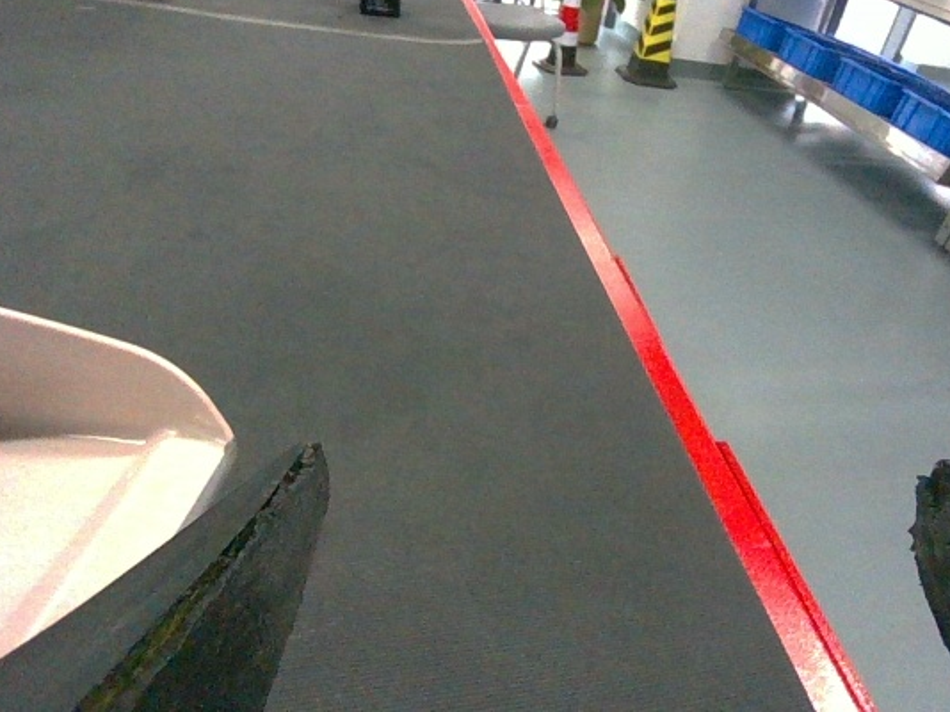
How far left or right of the fingertips is the red strip at pixel (835, 686)? (in inches) Just the number. Use signs: + is right.
=> 5.6
How much farther forward along the gripper's axis is the red strip at pixel (835, 686) than the fingertips? (in inches) Just the number.
=> 6.2
